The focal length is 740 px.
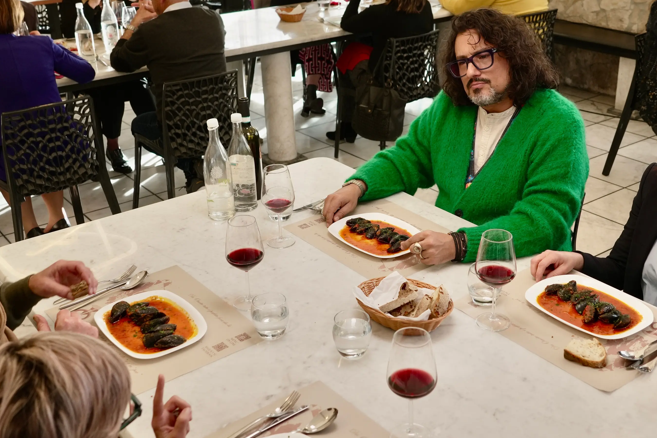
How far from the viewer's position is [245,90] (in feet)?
19.0

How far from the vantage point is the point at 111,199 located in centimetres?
383

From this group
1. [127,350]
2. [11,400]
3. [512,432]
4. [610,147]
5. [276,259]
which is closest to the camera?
[11,400]

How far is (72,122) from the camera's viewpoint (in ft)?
11.5

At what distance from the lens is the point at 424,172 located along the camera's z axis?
259 cm

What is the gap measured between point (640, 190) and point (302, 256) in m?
1.03

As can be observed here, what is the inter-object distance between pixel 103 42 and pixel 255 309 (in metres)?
3.26

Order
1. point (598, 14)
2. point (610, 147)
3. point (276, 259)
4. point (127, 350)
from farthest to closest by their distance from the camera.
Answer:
point (598, 14) > point (610, 147) > point (276, 259) > point (127, 350)

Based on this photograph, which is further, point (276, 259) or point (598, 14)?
point (598, 14)

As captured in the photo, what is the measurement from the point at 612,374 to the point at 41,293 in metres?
1.34

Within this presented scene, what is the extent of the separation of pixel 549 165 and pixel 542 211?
0.16m

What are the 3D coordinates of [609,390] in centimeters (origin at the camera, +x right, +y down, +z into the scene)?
(57, 35, 149)

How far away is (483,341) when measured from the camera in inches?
65.6

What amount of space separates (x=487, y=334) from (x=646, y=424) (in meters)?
0.40

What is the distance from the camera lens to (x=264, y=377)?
1.58 metres

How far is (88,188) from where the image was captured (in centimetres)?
468

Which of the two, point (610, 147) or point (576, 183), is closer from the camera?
point (576, 183)

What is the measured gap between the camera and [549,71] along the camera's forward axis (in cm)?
231

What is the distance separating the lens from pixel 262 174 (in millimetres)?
2468

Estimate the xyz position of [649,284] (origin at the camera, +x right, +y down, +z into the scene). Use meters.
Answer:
(0.93, 0.19, 2.11)

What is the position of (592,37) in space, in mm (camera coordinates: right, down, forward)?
(2147, -1472, 5920)

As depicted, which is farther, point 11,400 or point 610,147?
point 610,147

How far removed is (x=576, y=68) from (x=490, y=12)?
4464 mm
